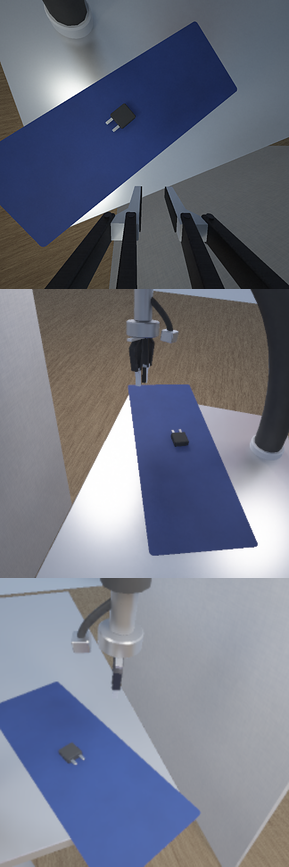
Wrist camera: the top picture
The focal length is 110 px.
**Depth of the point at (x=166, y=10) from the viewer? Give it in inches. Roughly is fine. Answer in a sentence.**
The z-distance from the camera to the point at (x=166, y=10) is 12 inches.

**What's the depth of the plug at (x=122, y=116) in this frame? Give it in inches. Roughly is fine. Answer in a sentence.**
The plug at (x=122, y=116) appears at a camera distance of 10 inches.

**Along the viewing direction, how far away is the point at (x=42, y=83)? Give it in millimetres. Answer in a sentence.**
The estimated depth of the point at (x=42, y=83) from the camera is 242 millimetres.

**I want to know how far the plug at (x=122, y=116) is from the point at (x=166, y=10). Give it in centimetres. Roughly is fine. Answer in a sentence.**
Measured in 3D, the distance from the plug at (x=122, y=116) to the point at (x=166, y=10) is 31 centimetres.

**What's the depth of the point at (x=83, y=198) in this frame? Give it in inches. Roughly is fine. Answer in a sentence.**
From where the picture was taken, the point at (x=83, y=198) is about 10 inches away.

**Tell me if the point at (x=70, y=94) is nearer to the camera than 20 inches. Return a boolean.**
true

